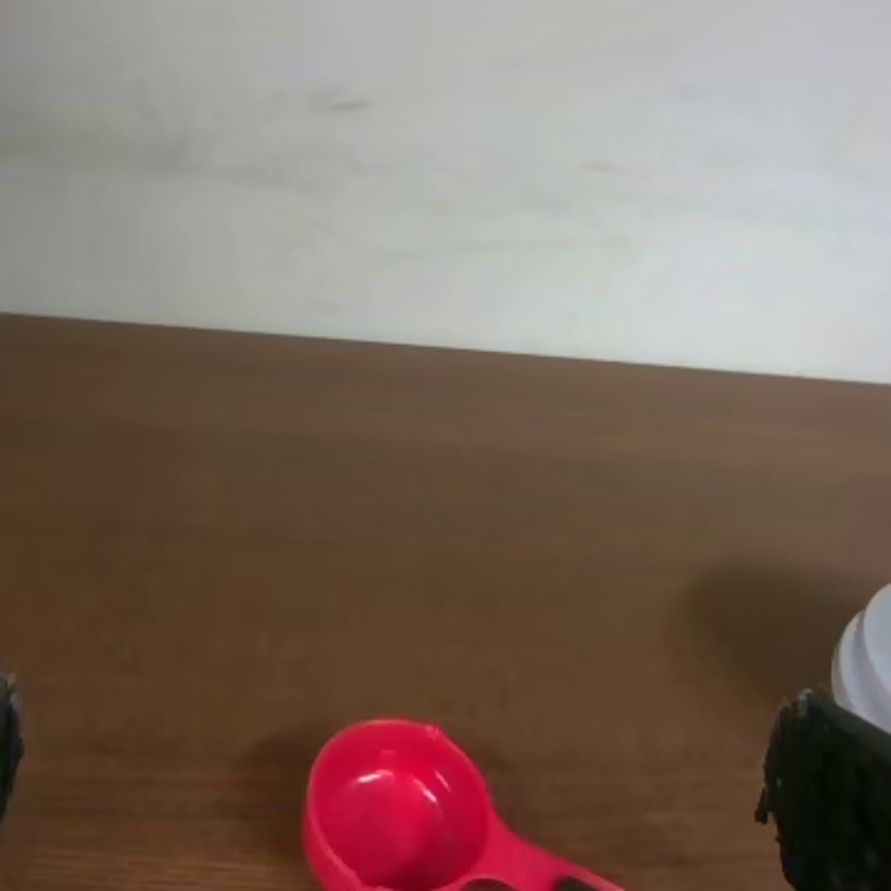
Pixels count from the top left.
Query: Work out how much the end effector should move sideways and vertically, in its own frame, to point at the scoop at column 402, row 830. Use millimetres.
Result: 1 mm to the left and 160 mm down
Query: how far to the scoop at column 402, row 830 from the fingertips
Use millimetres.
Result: 196 mm
